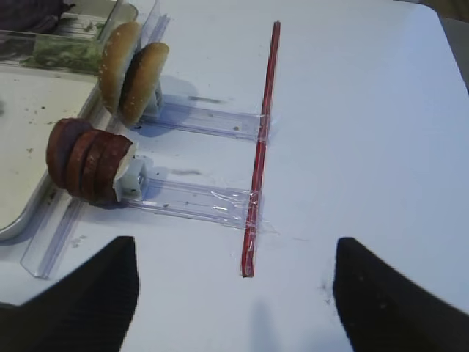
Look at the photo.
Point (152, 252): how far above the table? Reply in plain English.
Its height is 0.0 cm.
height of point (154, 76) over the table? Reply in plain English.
Its height is 7.9 cm.
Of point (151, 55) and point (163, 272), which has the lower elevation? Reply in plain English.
It's point (163, 272).
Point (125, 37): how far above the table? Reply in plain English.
Its height is 10.4 cm.
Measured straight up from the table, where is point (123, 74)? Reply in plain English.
Its height is 8.7 cm.
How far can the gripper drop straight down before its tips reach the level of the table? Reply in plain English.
I'd estimate 19.2 cm.
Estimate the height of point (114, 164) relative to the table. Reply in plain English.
It's 5.4 cm up.
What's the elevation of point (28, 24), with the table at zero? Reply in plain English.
Its height is 3.4 cm.
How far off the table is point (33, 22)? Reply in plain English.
It's 3.4 cm up.
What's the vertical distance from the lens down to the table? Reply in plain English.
The camera is at 30.7 cm.
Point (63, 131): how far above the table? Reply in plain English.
It's 7.5 cm up.
